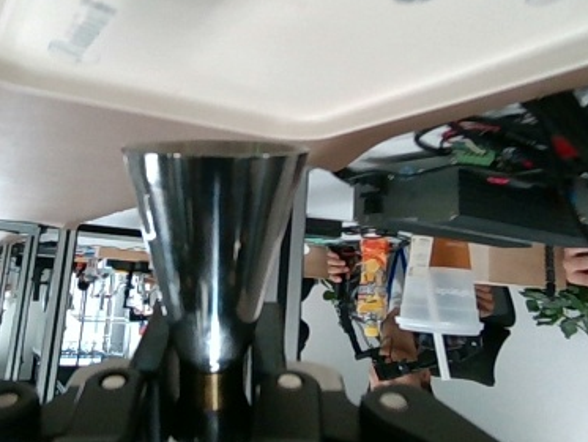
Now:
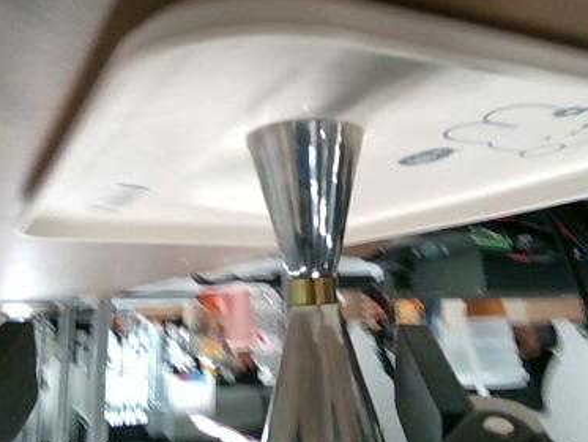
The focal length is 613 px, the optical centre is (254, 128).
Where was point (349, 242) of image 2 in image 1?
[322, 138]
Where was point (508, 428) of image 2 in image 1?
on the gripper
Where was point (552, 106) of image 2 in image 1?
out of view
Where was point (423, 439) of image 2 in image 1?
on the gripper
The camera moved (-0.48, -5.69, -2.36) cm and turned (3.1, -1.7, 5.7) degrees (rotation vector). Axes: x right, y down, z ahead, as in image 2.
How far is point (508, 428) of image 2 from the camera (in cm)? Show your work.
Same point in image 1: it moves with the camera, so can't triangulate
Estimated depth: about 10.3 cm
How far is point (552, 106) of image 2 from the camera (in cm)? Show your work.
Same point in image 1: out of view, so can't triangulate
Estimated depth: about 18.8 cm
